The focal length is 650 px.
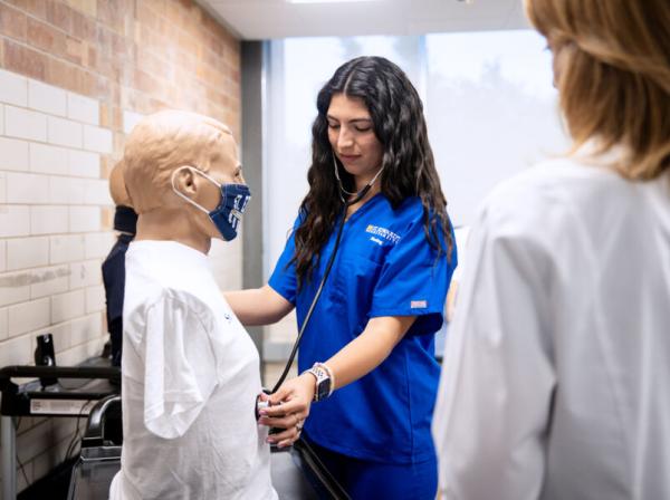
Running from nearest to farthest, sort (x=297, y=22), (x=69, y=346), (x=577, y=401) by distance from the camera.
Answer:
(x=577, y=401), (x=69, y=346), (x=297, y=22)

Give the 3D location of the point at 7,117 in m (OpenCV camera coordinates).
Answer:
(-1.07, -0.43, 2.12)

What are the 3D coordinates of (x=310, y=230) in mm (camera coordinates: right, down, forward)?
(-57, -47, 1545)

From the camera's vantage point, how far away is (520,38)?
463cm

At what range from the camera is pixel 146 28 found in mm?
3221

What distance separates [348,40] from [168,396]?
4234 mm

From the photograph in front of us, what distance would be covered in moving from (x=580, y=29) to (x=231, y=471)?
2.56 ft

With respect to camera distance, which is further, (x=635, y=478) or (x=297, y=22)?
(x=297, y=22)

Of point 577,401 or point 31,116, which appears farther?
point 31,116

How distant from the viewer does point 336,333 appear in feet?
4.73

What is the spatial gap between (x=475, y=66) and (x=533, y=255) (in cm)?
435

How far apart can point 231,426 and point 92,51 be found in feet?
7.07

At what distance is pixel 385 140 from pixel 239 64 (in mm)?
3623

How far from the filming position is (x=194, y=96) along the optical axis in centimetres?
390

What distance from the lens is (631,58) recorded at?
619 mm

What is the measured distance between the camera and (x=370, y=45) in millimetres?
4758

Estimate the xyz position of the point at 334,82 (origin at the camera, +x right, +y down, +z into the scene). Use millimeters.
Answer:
(-1, -393, 1514)

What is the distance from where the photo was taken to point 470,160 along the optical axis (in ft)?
15.5

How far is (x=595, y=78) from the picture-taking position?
655 millimetres

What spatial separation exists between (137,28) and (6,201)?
4.46 ft

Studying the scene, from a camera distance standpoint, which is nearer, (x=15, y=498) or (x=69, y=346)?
(x=15, y=498)

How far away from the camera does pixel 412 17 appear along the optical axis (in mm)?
4168

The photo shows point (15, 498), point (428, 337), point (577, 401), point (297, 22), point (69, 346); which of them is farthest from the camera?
point (297, 22)
